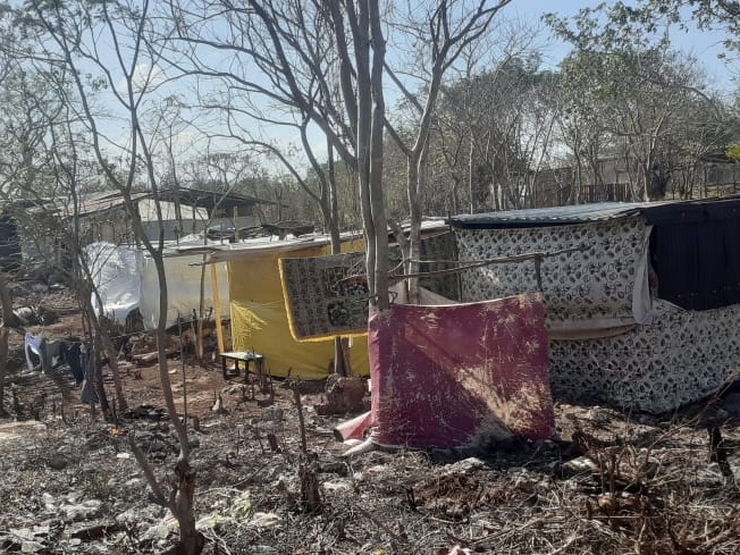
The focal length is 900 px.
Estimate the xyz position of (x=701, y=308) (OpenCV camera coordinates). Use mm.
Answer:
(3006, 277, 7976)

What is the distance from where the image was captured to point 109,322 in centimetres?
1580

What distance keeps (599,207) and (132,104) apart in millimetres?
4608

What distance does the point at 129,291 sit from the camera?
52.9 ft

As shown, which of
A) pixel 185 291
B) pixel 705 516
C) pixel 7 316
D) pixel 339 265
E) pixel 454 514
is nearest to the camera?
pixel 705 516

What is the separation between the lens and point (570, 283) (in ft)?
26.6

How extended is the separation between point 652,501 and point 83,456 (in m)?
4.95

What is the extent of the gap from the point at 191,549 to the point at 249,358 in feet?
22.2

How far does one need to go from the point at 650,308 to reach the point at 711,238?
98 cm

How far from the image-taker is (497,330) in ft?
21.9

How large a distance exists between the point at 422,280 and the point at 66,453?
3.78 metres

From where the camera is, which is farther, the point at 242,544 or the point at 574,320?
the point at 574,320

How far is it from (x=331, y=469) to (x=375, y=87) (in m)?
3.00

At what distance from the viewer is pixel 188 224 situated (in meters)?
27.9

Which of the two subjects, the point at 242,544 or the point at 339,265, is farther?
the point at 339,265

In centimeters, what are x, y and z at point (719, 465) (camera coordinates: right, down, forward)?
(220, 119, 555)

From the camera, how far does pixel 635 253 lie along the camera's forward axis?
7.75m

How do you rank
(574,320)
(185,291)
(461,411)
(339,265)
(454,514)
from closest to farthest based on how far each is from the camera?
(454,514)
(461,411)
(574,320)
(339,265)
(185,291)

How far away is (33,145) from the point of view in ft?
32.5

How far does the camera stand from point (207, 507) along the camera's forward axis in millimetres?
5751

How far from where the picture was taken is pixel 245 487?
6.20 metres

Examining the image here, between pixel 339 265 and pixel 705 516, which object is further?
pixel 339 265

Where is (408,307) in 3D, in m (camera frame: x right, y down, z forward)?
(0.30, 0.23, 6.93)
